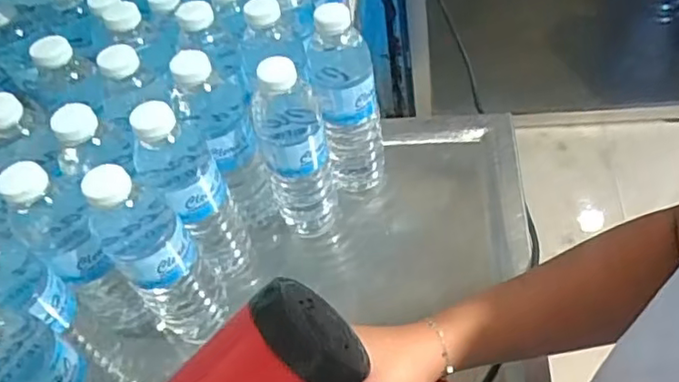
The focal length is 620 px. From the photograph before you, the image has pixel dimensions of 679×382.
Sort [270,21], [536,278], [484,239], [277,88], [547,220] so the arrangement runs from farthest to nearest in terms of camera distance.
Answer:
[547,220], [484,239], [270,21], [277,88], [536,278]

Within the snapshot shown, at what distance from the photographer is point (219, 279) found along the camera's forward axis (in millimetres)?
619

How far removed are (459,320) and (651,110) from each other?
5.738ft

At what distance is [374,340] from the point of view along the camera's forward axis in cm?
38.5

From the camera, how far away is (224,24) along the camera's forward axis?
0.700 metres

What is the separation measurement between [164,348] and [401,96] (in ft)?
4.908

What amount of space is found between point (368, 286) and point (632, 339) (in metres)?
0.323

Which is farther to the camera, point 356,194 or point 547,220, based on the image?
point 547,220

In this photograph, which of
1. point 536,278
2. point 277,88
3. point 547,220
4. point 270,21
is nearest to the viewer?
point 536,278

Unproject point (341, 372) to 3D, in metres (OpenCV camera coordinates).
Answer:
(0.002, 0.089, 0.301)

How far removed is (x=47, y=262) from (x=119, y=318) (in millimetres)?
117

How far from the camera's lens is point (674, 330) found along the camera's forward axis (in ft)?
0.912

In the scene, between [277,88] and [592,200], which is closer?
[277,88]

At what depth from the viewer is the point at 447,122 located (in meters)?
0.722

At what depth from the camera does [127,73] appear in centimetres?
54.8

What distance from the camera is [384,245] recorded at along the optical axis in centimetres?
64.5

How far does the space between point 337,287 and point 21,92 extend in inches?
17.27

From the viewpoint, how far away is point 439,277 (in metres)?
0.612

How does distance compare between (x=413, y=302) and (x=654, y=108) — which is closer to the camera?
(x=413, y=302)

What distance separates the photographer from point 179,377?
0.314 meters

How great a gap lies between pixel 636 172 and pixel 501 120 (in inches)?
53.89

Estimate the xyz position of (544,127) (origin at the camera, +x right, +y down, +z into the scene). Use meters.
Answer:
(0.626, -0.193, 1.824)

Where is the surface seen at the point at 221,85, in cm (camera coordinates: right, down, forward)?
(-10.1, -9.2, 56.0)
